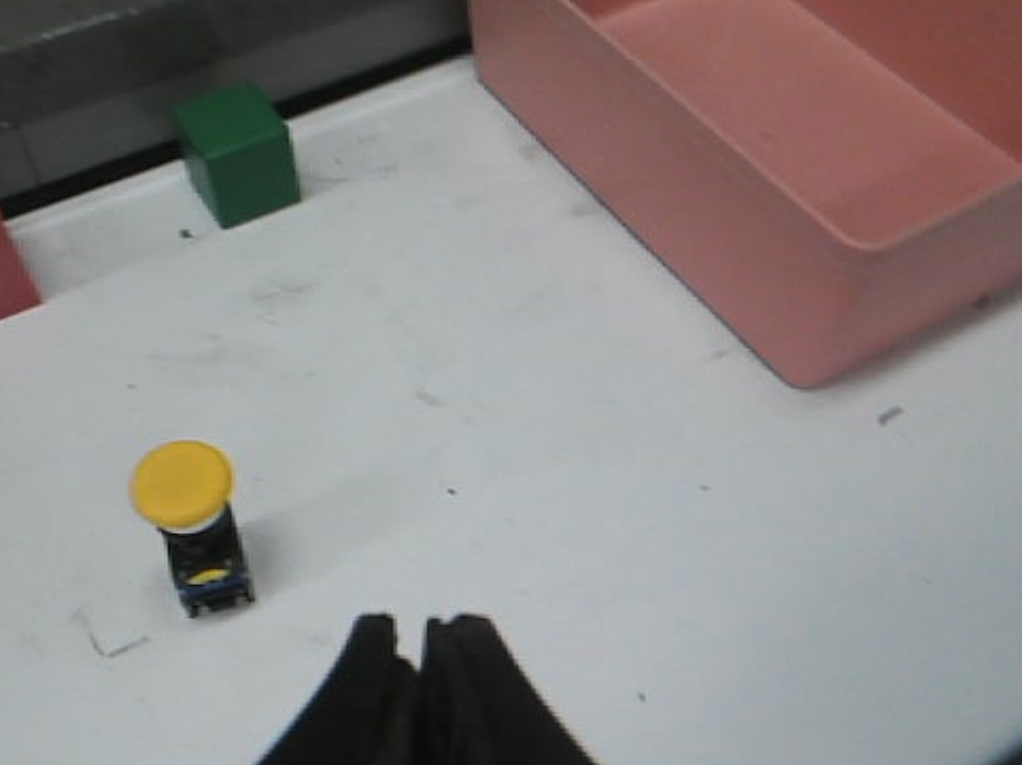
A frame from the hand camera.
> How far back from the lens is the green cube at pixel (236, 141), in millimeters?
About 532 millimeters.
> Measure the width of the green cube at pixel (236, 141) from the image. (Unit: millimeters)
About 55 millimeters.
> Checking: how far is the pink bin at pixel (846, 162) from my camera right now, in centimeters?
About 58.5 centimeters.
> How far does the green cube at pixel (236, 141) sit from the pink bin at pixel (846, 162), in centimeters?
About 33.4 centimeters.
